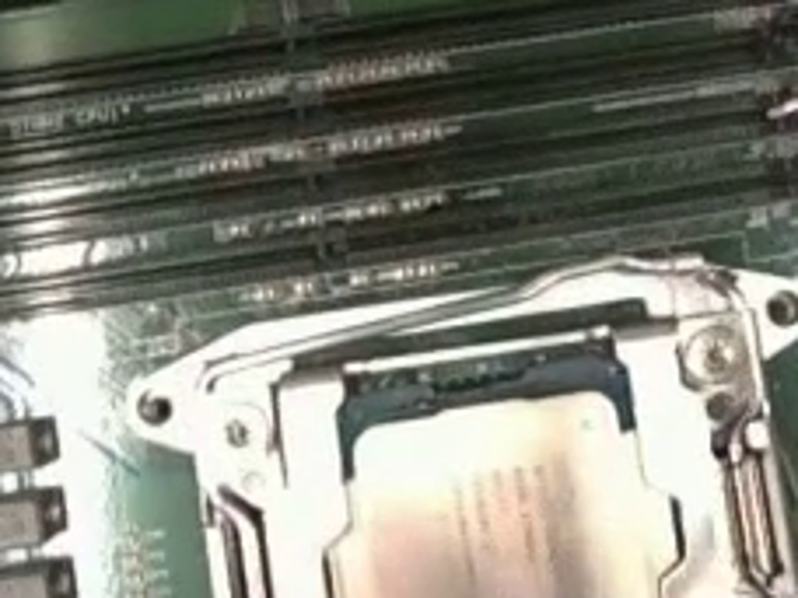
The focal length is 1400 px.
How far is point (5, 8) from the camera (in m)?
0.209
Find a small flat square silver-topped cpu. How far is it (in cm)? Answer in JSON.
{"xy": [498, 540], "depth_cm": 19.6}
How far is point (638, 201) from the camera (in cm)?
20.9
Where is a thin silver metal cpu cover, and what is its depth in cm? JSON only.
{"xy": [729, 512], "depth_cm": 19.9}
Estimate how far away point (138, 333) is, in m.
0.205
